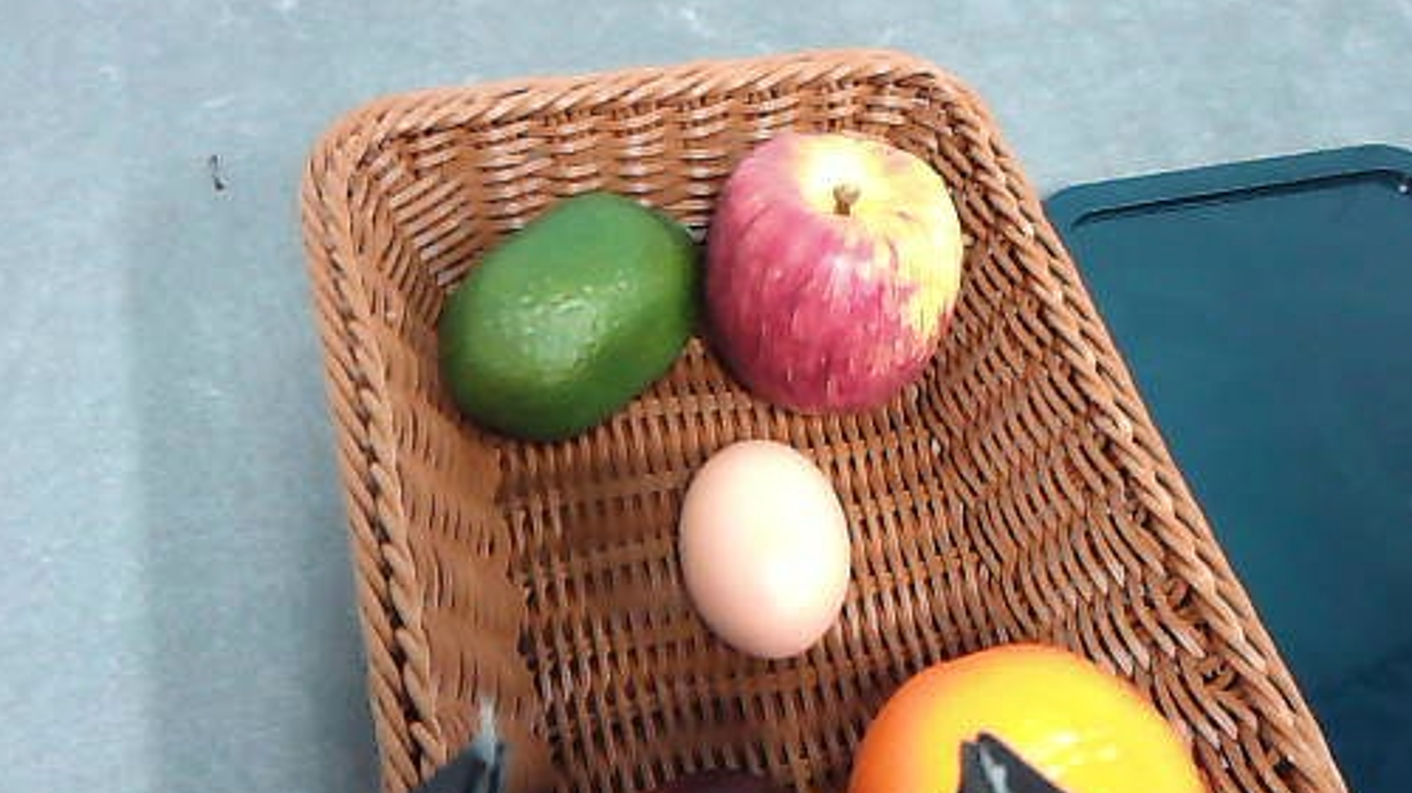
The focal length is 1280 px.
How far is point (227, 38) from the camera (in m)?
0.455
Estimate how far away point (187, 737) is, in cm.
32.4
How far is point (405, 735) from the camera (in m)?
0.266
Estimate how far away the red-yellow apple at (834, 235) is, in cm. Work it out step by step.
Real size ≈ 7.6 cm
Edges: (834, 134), (834, 410)
Size in the image = 410 − 134 = 276 px
Depth = focal length × real size ÷ size in the image = 1280 × 7.6 ÷ 276 = 35.2 cm
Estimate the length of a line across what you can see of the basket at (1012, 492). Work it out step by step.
Real size ≈ 19.9 cm
Edges: (364, 642), (1198, 511)
Size in the image = √((1198 − 364)² + (642 − 511)²) = 844 px
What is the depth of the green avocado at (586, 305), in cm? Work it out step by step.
Real size ≈ 7.8 cm
Edges: (456, 403), (685, 232)
Size in the image = √((685 − 456)² + (403 − 232)²) = 286 px
Depth = focal length × real size ÷ size in the image = 1280 × 7.8 ÷ 286 = 34.9 cm
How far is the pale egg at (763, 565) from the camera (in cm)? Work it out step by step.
Real size ≈ 5.5 cm
Edges: (763, 441), (763, 656)
Size in the image = 656 − 441 = 215 px
Depth = focal length × real size ÷ size in the image = 1280 × 5.5 ÷ 215 = 32.7 cm
